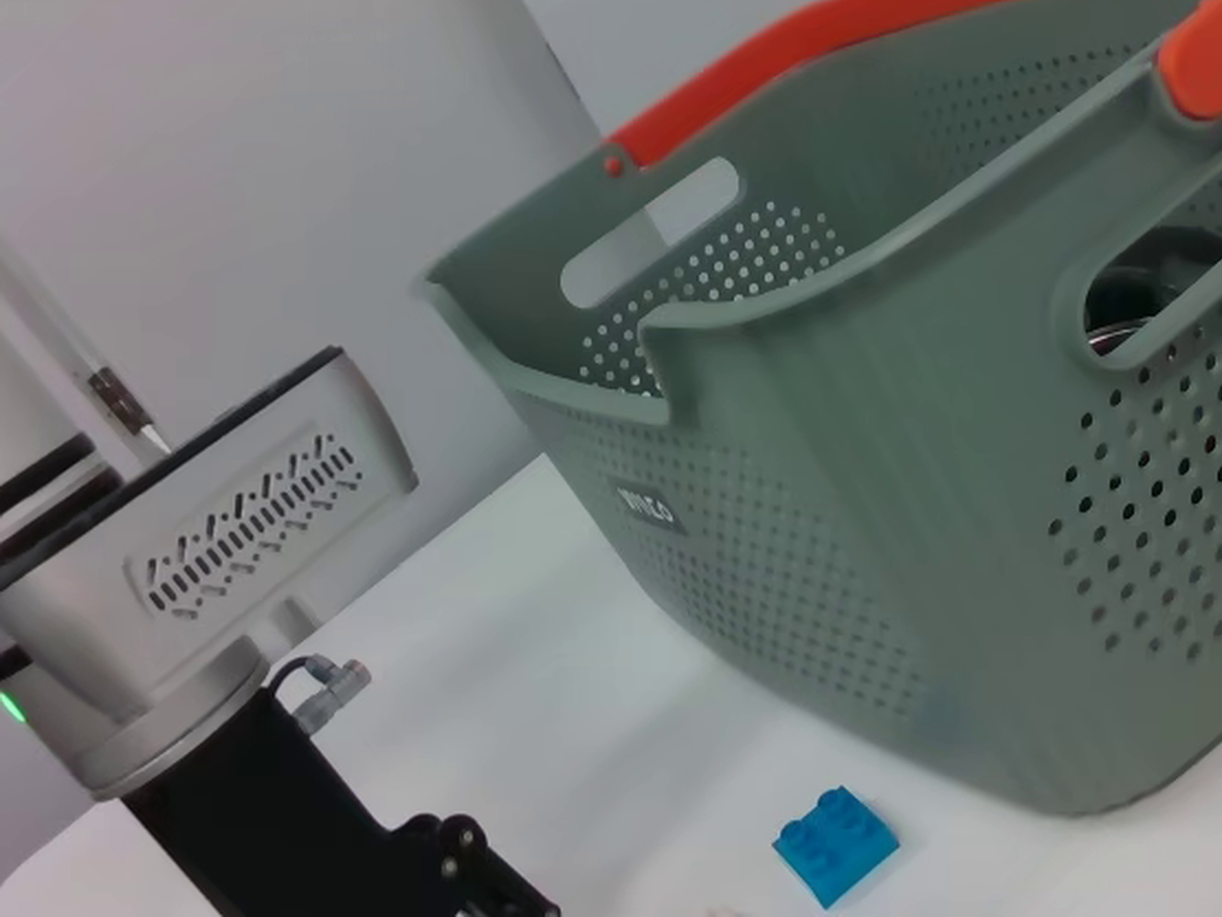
<question>How wide is the blue block, for grasping purposes?</question>
<answer>0.031 m</answer>
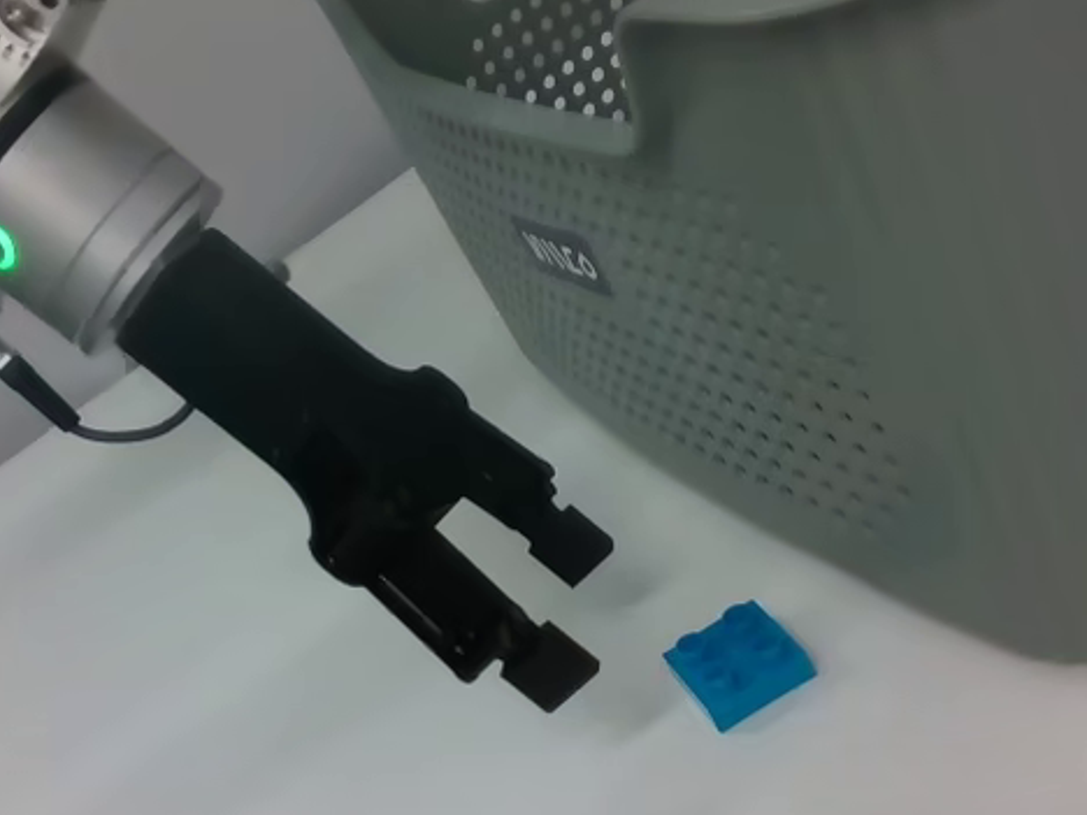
<question>How wide is the block, for grasping purposes?</question>
<answer>0.031 m</answer>
